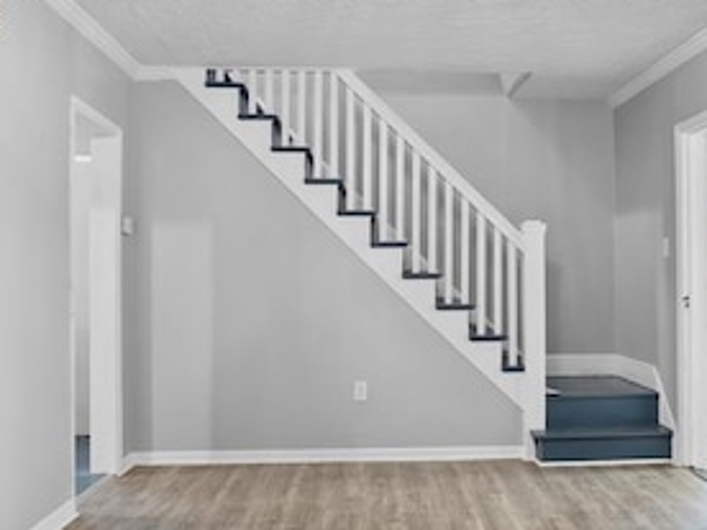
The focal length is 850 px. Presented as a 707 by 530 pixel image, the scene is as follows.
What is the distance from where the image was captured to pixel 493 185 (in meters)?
6.81

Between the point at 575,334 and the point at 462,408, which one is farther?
the point at 575,334

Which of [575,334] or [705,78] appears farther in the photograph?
[575,334]

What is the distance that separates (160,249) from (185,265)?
193mm

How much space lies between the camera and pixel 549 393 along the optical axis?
18.5 feet

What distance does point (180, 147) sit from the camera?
18.8ft

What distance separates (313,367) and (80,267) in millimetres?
2631

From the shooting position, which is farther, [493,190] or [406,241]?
[493,190]

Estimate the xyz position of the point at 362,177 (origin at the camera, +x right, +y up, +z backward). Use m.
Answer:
(0.07, 0.61, -6.08)

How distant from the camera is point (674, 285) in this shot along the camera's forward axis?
5.27 m

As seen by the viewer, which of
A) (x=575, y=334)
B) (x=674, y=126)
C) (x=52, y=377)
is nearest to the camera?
(x=52, y=377)

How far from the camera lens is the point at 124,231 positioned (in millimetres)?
5438

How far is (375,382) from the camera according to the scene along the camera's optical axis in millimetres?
5637

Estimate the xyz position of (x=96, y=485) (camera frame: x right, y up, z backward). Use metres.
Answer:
(-1.51, -1.30, -5.04)

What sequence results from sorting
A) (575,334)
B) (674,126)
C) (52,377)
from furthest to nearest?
(575,334), (674,126), (52,377)

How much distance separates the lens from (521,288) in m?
5.85

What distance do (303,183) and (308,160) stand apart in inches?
8.0

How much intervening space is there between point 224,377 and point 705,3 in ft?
11.8

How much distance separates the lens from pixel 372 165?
6.19 meters

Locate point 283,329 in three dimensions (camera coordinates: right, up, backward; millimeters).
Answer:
(-459, -434, -5681)

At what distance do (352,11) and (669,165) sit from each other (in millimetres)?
2333

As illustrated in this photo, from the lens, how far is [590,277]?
22.1 ft

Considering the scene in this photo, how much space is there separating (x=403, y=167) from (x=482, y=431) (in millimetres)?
1904
